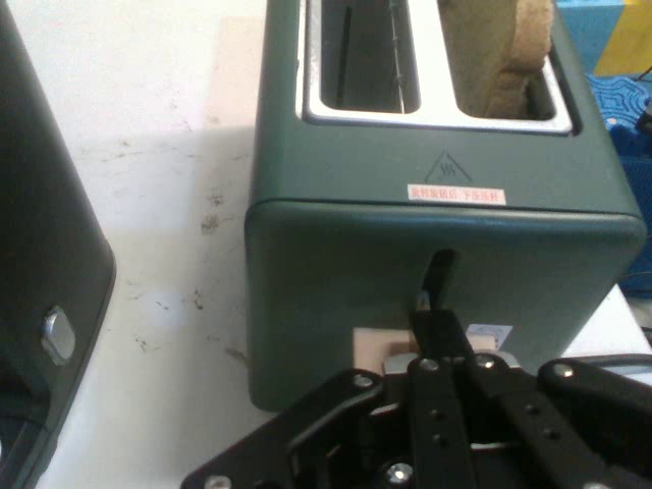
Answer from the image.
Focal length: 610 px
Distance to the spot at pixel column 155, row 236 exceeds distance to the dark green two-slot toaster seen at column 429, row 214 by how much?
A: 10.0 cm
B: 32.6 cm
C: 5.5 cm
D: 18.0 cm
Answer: D: 18.0 cm
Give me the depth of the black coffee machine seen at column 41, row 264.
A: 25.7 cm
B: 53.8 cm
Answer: A: 25.7 cm
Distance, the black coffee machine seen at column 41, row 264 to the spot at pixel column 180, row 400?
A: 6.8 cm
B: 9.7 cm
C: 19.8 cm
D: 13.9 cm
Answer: B: 9.7 cm
